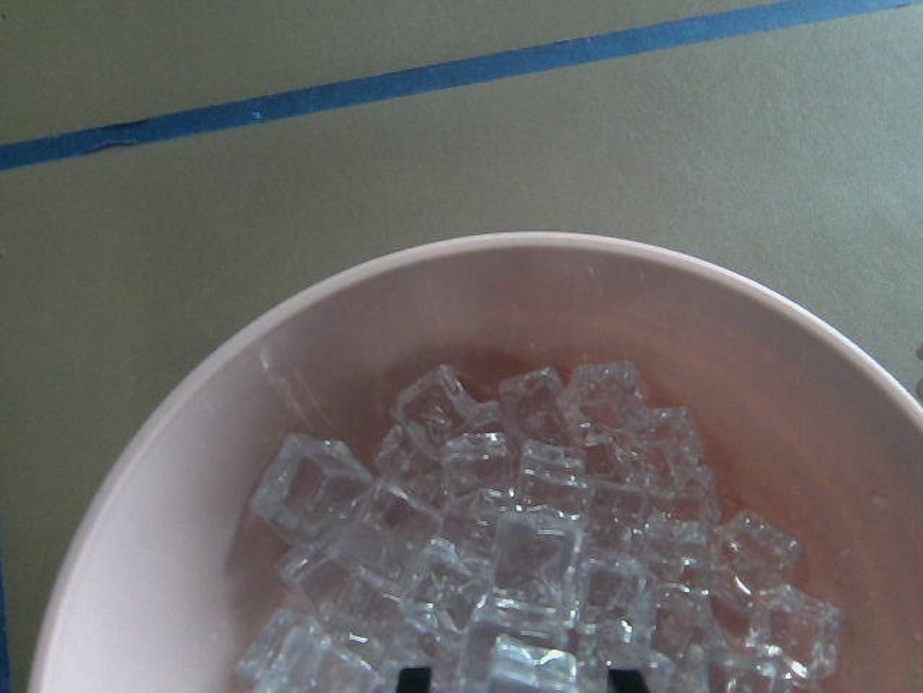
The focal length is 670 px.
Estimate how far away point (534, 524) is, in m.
0.190
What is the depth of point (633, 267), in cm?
14.5
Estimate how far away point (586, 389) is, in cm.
19.8
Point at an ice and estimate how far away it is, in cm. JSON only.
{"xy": [312, 484], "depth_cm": 19.2}
